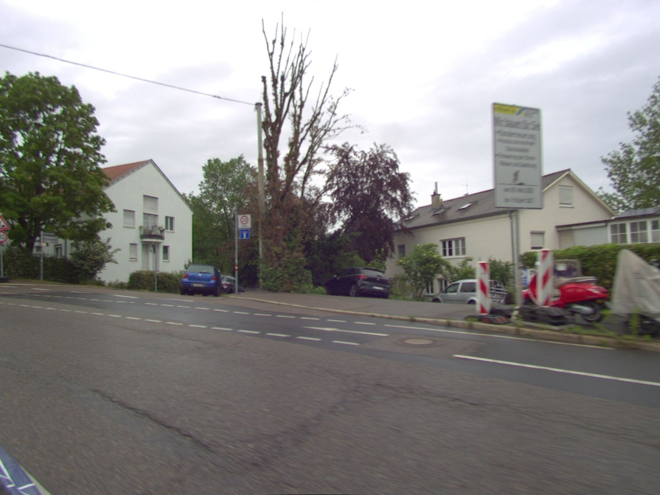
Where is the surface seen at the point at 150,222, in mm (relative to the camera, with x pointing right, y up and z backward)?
(-15945, 2149, -36105)

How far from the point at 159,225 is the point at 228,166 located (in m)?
13.9

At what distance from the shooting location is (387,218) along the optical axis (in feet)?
101

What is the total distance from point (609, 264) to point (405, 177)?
25.3 metres

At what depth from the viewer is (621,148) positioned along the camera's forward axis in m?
31.3

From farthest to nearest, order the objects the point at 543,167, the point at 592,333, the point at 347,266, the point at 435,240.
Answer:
the point at 435,240 → the point at 347,266 → the point at 543,167 → the point at 592,333

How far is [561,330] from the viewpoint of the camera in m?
7.21

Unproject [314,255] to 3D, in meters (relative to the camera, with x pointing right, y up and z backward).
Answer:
(-0.85, -0.41, -21.73)

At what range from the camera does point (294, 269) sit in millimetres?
18094

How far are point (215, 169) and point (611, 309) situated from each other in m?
43.7

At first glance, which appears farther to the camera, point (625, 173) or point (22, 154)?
point (625, 173)

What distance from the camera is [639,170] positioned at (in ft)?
94.1

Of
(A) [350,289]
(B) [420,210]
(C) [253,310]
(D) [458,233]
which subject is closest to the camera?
(C) [253,310]

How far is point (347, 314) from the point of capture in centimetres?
1042

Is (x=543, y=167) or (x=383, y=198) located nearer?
(x=543, y=167)

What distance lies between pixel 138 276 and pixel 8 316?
737 inches

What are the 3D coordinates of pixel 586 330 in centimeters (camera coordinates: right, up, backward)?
(429, -135, -702)

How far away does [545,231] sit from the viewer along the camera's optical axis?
82.4 feet

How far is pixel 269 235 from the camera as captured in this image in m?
19.3

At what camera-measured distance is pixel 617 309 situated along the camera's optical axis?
23.0 feet

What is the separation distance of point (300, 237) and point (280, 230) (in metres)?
1.11

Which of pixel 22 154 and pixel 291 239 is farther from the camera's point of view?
pixel 22 154

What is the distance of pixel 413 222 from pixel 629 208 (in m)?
14.8
